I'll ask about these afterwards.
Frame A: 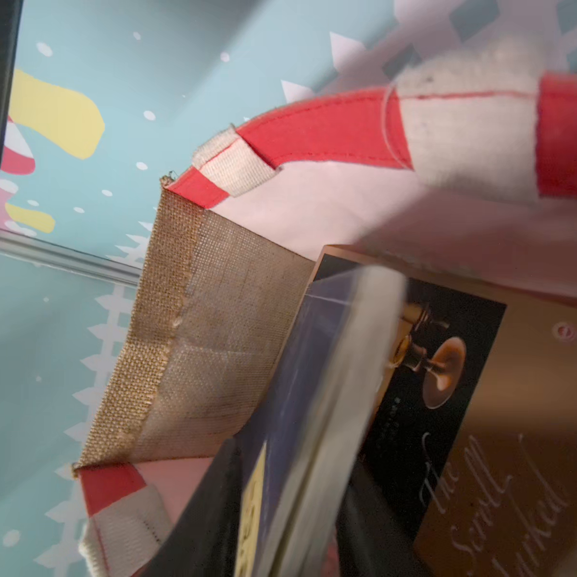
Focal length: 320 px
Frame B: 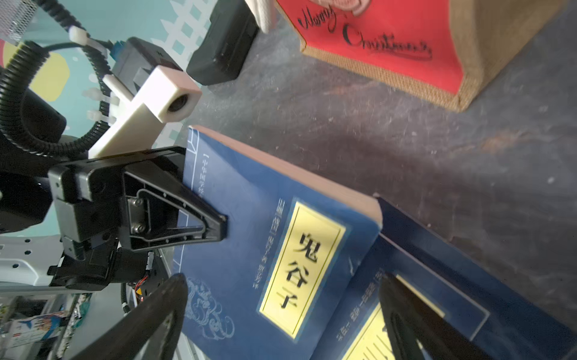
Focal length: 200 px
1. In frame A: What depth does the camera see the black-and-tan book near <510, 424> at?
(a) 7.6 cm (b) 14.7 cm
(b) 14.7 cm
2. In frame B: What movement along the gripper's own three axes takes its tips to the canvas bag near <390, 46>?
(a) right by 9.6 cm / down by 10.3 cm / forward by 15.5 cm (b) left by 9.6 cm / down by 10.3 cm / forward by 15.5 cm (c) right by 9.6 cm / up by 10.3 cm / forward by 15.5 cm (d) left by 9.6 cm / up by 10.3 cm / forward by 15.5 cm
(c) right by 9.6 cm / up by 10.3 cm / forward by 15.5 cm
